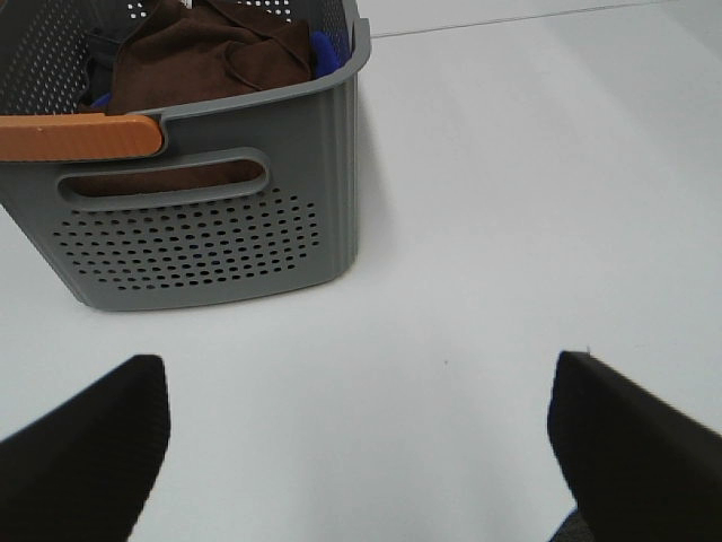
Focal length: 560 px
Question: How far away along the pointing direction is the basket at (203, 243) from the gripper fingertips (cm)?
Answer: 25.2 centimeters

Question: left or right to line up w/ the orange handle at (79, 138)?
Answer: left

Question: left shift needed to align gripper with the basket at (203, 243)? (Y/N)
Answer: Y

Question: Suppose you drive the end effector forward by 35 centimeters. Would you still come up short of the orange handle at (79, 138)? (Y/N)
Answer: N

